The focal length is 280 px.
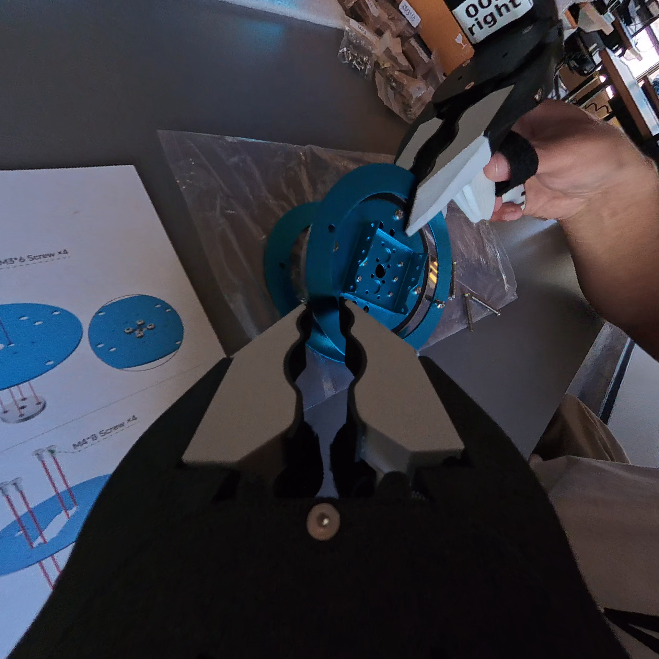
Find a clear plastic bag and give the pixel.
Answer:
(231, 192)

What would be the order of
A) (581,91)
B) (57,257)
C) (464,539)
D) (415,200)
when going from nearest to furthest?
(464,539) → (57,257) → (415,200) → (581,91)

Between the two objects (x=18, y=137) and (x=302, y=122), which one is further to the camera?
(x=302, y=122)

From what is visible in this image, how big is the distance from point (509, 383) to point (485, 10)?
10.97 inches

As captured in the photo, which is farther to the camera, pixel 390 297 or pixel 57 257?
pixel 390 297

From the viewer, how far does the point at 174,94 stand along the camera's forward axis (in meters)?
0.167

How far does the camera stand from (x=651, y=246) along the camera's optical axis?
264mm

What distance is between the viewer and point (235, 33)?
20.3 centimetres

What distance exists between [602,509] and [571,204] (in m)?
0.298

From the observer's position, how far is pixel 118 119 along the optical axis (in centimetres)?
14.7

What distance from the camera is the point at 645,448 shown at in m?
1.629

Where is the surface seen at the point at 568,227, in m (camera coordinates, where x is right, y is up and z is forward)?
(0.242, 0.103, 0.280)

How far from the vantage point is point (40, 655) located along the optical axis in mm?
39

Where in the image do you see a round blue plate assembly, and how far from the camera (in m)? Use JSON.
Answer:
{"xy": [378, 271], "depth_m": 0.171}

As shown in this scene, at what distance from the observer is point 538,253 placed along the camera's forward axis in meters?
0.363

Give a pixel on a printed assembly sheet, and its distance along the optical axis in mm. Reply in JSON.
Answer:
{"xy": [89, 285], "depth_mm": 123}

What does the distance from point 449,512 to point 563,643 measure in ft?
0.062

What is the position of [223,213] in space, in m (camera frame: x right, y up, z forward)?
(-0.062, 0.069, 0.163)

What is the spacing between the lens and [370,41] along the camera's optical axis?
268mm

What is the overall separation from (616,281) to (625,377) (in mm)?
2886
